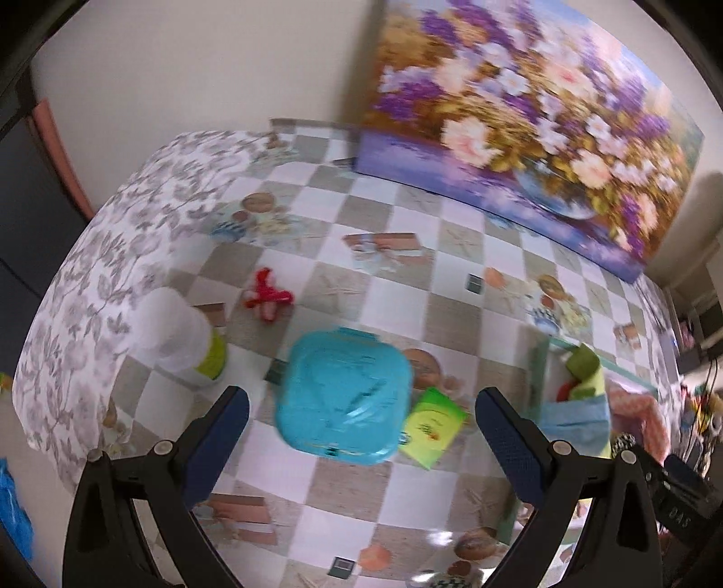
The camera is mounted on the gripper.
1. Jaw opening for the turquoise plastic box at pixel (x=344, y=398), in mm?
83 mm.
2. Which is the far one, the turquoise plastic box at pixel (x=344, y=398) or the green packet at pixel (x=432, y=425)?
The green packet.
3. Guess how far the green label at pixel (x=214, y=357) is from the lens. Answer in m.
0.210 m.
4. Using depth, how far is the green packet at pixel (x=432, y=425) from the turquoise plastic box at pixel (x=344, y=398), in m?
0.102 m.
